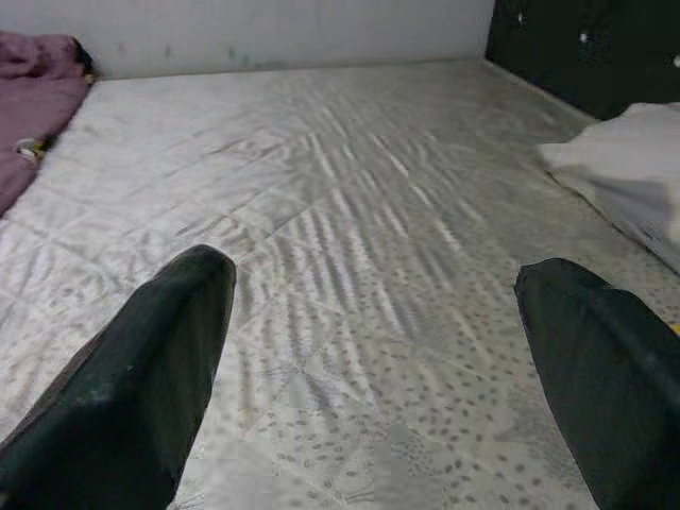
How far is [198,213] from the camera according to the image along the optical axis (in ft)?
2.43

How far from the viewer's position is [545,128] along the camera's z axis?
1067 mm

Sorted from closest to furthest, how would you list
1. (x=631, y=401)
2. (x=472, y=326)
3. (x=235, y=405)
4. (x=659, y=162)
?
1. (x=631, y=401)
2. (x=235, y=405)
3. (x=472, y=326)
4. (x=659, y=162)

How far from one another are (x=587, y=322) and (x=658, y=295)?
0.68 m

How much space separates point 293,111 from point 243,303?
0.69 m

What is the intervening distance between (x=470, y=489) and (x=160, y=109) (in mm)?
1078

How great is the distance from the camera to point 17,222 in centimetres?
71.9

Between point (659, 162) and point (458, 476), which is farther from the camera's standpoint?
point (659, 162)

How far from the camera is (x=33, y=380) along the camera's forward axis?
0.48 metres

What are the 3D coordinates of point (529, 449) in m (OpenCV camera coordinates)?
(0.188, 0.197, 0.427)

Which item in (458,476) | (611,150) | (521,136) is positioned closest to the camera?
(458,476)

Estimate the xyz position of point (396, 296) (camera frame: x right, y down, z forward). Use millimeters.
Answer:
(78, 63, 591)

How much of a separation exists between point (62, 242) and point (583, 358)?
2.520 ft

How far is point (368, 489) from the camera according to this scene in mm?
397

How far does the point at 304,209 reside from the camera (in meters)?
0.75

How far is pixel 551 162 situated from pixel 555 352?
2.842 feet

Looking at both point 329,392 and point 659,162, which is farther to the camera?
point 659,162

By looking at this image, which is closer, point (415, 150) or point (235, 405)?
point (235, 405)

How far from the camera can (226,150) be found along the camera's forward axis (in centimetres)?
93.0

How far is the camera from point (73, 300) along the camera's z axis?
22.86 inches

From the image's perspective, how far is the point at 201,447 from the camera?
0.42 m

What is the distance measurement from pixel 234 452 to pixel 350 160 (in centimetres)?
62.6

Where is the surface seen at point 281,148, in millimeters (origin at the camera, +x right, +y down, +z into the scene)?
(-127, -222, 938)
